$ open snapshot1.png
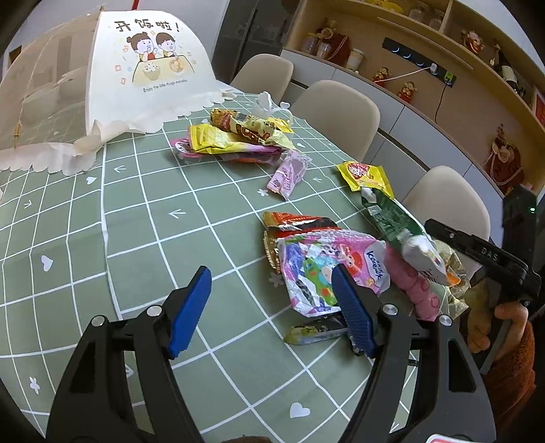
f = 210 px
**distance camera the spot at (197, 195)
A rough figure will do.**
around 205 mm

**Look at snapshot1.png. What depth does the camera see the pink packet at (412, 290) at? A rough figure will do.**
around 184 mm

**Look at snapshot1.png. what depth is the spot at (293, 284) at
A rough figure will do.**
around 142 mm

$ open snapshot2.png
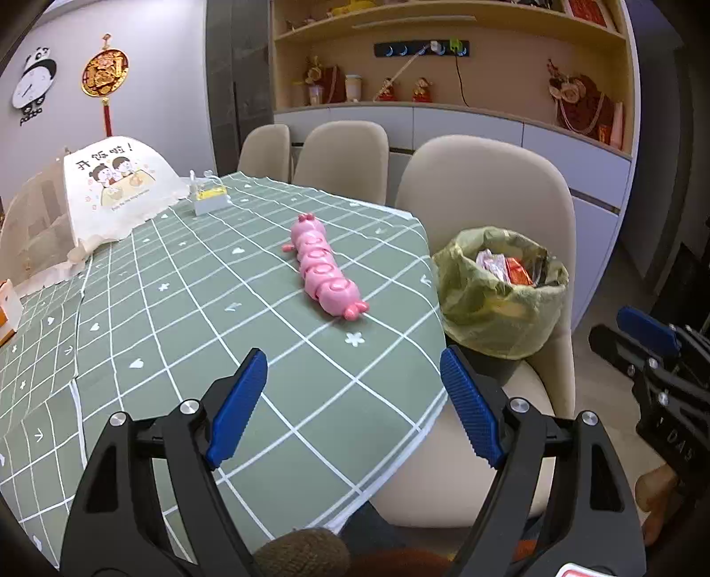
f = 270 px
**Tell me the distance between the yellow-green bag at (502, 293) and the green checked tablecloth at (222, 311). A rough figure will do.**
around 342 mm

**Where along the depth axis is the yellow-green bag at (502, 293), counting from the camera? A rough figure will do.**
around 337 mm

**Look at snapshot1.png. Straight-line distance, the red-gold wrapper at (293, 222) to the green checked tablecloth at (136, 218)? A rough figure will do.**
around 144 mm

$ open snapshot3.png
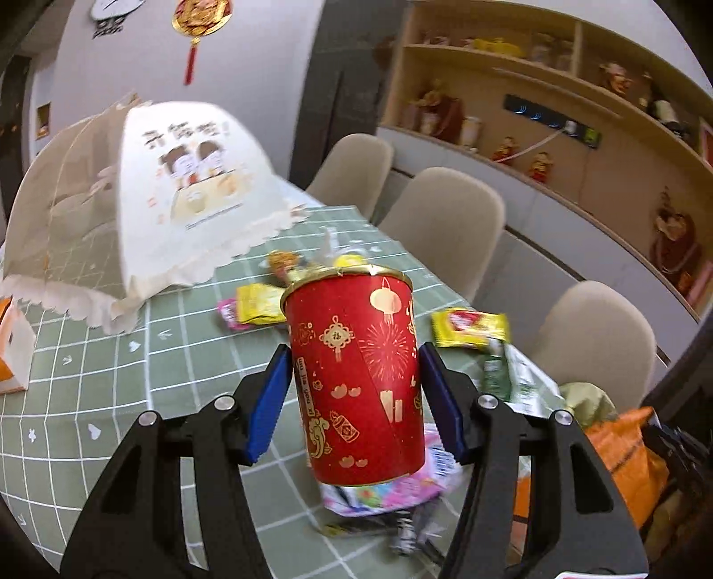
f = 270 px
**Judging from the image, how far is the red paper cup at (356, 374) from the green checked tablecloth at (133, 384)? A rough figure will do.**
around 238 mm

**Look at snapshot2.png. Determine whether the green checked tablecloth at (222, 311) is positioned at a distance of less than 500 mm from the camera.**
yes

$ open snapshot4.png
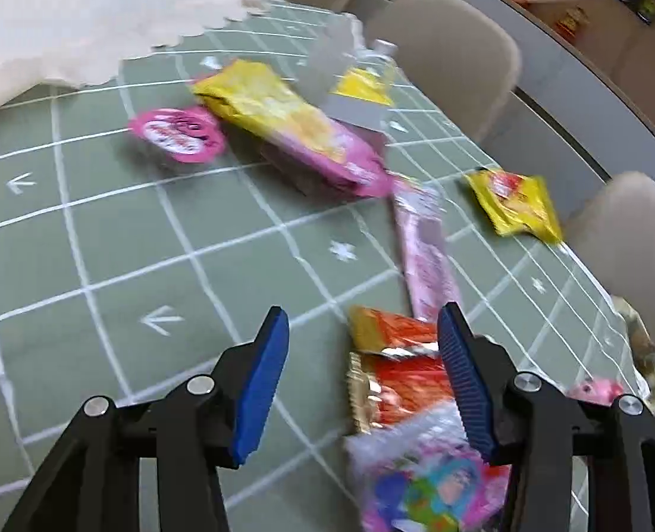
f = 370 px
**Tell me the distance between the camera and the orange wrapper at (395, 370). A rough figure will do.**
around 147 mm

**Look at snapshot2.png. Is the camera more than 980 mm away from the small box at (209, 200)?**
no

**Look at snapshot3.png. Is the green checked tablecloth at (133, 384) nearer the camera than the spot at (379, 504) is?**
no

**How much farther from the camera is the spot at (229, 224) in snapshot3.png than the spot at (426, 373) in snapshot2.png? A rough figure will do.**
216 mm

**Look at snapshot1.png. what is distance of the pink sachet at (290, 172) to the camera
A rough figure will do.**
around 267 mm

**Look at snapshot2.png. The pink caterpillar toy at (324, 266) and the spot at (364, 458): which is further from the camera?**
the pink caterpillar toy at (324, 266)

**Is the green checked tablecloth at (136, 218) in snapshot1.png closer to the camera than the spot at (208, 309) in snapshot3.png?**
yes

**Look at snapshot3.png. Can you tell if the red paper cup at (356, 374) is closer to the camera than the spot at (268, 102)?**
yes

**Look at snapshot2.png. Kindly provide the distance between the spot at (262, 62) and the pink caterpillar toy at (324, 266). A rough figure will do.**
around 1636 mm

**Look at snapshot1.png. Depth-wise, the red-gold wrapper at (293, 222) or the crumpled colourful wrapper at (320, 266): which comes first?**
the crumpled colourful wrapper

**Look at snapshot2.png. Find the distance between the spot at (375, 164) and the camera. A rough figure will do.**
around 898 mm

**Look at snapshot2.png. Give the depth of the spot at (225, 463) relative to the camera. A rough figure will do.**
around 114 mm

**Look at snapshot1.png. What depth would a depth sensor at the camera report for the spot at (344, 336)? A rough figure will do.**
around 149 mm

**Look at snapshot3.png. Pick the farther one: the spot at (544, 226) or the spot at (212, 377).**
the spot at (544, 226)

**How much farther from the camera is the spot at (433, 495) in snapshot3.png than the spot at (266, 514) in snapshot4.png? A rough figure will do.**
50 mm

